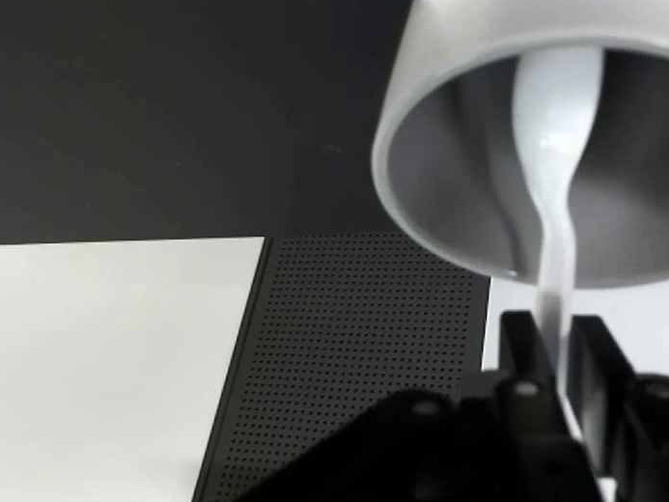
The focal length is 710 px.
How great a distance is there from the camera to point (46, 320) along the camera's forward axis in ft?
3.129

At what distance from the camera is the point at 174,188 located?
42.1 centimetres

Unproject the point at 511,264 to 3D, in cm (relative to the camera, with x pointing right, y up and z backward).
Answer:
(4.5, -0.4, -17.5)

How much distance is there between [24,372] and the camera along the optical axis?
930 millimetres

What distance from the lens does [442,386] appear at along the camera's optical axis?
777 mm

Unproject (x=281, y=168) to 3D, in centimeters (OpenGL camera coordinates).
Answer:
(-2.7, 4.3, -38.1)

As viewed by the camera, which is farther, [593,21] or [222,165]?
[222,165]

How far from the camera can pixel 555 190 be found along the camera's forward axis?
0.148 metres

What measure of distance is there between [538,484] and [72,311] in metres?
0.932

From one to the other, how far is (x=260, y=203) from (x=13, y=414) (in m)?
0.641

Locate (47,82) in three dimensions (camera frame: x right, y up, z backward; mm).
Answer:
(-134, 79, -361)

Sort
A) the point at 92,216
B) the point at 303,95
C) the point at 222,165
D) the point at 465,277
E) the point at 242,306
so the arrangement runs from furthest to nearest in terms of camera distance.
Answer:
the point at 242,306, the point at 465,277, the point at 92,216, the point at 222,165, the point at 303,95

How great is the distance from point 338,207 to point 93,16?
0.500 ft

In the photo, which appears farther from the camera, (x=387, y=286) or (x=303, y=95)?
(x=387, y=286)

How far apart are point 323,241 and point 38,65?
59.2 cm

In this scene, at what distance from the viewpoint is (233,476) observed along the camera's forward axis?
0.815 metres

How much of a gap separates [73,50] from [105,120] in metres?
0.047

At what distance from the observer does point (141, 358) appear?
903 mm

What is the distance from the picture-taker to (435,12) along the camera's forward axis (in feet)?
0.435

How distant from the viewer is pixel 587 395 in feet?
0.492

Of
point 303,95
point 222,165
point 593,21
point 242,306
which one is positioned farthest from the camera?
point 242,306

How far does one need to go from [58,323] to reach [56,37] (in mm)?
683

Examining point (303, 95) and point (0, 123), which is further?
point (0, 123)
